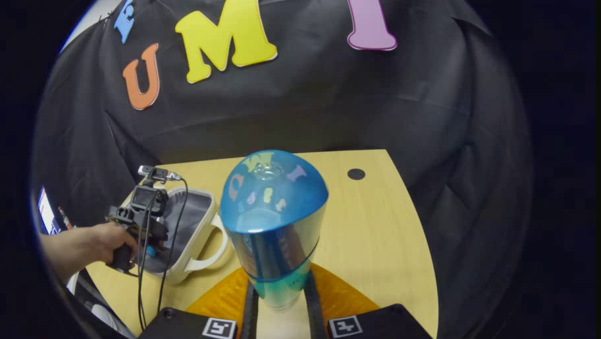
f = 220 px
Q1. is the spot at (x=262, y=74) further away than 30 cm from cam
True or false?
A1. True.

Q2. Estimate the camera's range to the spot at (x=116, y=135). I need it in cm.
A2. I'd say 82.8 cm.

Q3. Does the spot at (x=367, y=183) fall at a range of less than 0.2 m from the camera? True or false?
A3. False.

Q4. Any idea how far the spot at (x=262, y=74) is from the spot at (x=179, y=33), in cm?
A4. Somewhere around 39.9 cm.

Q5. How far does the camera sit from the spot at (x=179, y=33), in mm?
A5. I'd say 501 mm.

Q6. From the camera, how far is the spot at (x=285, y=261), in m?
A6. Close to 0.073 m.

